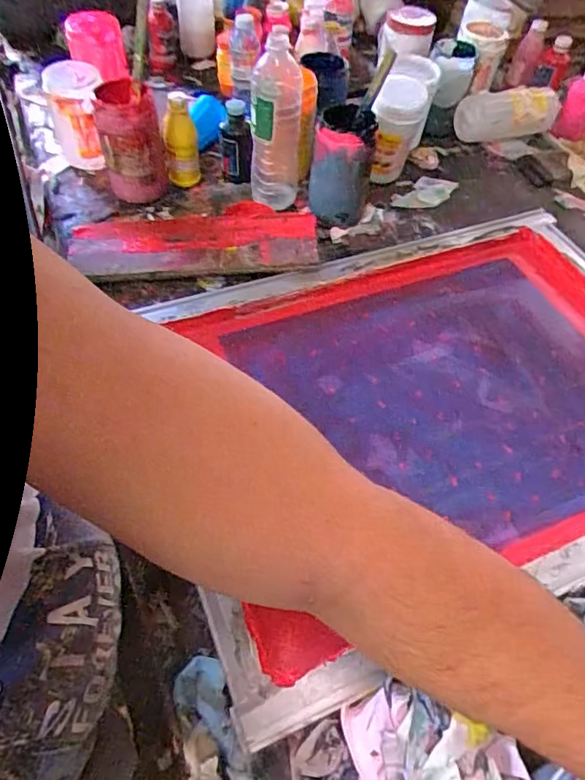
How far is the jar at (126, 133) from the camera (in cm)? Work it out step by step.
Edges: (116, 80), (147, 204)
Real size: about 20.8 cm
Size in pixels = sqrt((147 - 116)^2 + (204 - 80)^2) = 128 px
Focal length: about 530 px
Distance = focal length * real size / size in pixels = 530 * 20.8 / 128 = 86.1 cm
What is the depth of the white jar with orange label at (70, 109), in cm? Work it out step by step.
Edges: (71, 59), (76, 169)
Real size: about 19.0 cm
Size in pixels = sqrt((76 - 71)^2 + (169 - 59)^2) = 110 px
Distance = focal length * real size / size in pixels = 530 * 19.0 / 110 = 91.5 cm
